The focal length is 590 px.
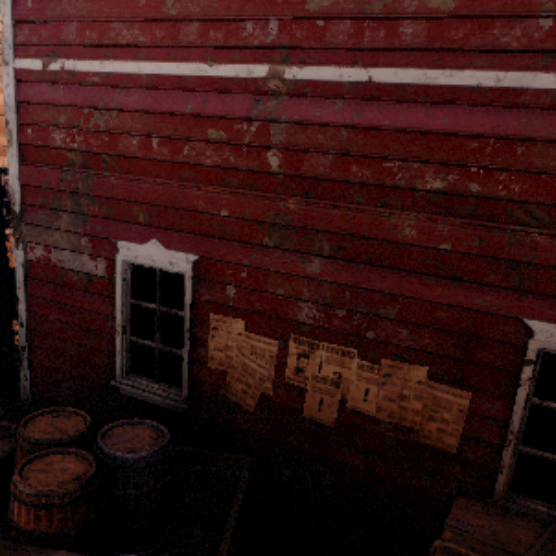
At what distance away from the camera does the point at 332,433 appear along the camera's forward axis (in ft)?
17.8

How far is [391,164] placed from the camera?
478 centimetres

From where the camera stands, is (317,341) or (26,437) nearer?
(26,437)

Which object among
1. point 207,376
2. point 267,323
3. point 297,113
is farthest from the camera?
point 207,376

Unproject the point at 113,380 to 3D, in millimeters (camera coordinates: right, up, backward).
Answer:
(-1861, -1169, -6460)

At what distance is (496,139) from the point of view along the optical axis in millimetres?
4420

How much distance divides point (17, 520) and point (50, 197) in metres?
3.57

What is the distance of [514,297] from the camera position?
4.54 metres

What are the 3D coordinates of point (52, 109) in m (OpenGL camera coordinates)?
(-2.37, 1.73, -6.21)

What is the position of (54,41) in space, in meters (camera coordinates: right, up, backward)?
(-2.26, 2.34, -6.02)

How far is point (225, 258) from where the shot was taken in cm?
559

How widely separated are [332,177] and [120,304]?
2.71 m

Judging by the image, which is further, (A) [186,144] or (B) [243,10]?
(A) [186,144]

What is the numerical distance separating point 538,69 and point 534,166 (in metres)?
0.65

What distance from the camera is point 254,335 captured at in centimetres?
560

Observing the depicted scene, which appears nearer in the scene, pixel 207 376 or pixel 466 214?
pixel 466 214

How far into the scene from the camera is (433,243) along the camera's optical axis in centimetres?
472

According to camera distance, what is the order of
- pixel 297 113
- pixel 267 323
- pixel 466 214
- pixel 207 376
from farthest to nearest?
pixel 207 376, pixel 267 323, pixel 297 113, pixel 466 214

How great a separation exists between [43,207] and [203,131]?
2268mm

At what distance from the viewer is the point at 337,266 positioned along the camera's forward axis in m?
5.12

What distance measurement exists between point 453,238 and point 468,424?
5.06ft

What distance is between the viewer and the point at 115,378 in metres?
6.53

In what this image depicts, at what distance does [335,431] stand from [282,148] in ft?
8.52
